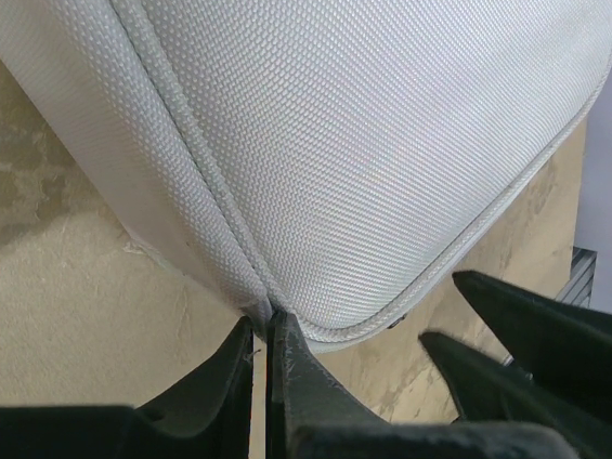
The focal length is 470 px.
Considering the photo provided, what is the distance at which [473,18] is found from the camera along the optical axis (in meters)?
0.16

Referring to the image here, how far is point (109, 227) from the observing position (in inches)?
7.41

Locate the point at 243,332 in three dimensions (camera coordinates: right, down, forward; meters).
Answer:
(-0.017, 0.028, 0.126)

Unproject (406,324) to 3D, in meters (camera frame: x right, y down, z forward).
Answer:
(0.080, 0.075, 0.369)

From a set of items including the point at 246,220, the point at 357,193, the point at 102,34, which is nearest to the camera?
the point at 102,34

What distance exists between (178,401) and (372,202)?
3.58 inches

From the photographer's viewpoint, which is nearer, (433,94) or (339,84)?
(339,84)

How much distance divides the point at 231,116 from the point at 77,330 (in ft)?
0.42

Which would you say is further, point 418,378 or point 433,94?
point 418,378

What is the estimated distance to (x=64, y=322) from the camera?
0.18 m

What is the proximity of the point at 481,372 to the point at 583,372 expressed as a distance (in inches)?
2.35

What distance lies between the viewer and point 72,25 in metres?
0.09

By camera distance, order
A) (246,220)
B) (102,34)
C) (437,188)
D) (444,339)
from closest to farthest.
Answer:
(102,34) < (246,220) < (437,188) < (444,339)

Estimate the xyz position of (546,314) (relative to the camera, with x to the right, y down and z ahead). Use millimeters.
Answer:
(102, 36, 197)

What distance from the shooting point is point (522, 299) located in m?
0.20

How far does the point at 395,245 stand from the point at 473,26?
0.08 metres

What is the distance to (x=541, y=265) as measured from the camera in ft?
1.77

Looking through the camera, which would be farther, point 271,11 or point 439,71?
point 439,71

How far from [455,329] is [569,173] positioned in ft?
0.79

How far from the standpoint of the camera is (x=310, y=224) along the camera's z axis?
137 mm

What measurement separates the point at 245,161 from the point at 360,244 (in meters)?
0.05

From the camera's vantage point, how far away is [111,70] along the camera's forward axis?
9.5cm

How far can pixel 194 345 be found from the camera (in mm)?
232
